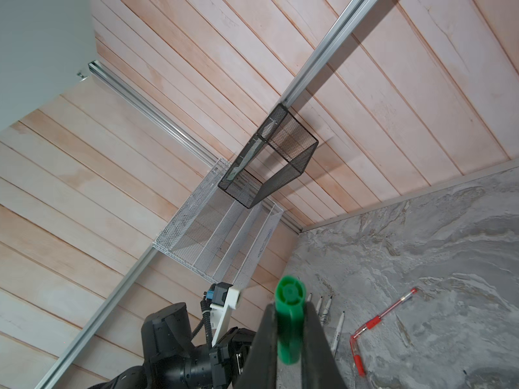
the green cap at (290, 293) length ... 0.034 meters.
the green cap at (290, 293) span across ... 0.010 meters.
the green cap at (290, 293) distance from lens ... 0.085 meters.
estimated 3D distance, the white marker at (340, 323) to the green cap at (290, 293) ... 0.471 meters.
